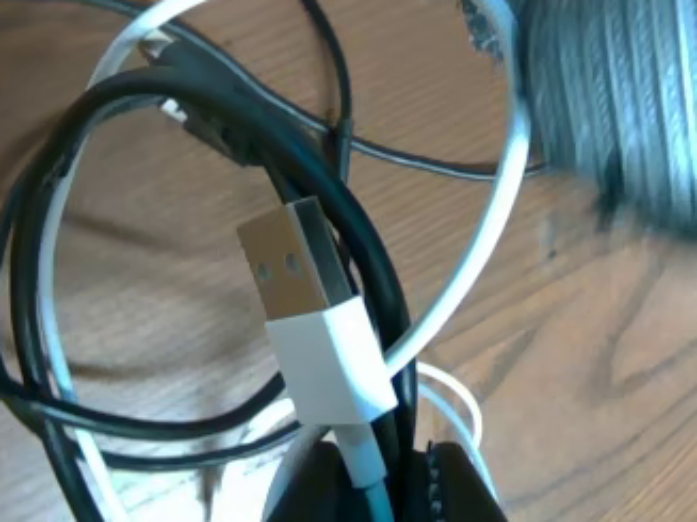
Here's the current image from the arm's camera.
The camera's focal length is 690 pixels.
camera-to-spot at pixel x=557, y=378 distance: 317 millimeters
the spot at pixel x=435, y=401 distance from viewpoint: 292 millimeters
nearest pick (the spot at pixel x=476, y=105, the spot at pixel x=276, y=439): the spot at pixel x=276, y=439
3D dist the spot at pixel x=348, y=11 to the spot at pixel x=557, y=378: 187 millimeters
line length the spot at pixel x=435, y=401 to the spot at pixel x=276, y=439: 71 millimeters
the spot at pixel x=348, y=11 depth from viewpoint: 282 millimeters
the spot at pixel x=597, y=501 observed depth: 324 millimeters
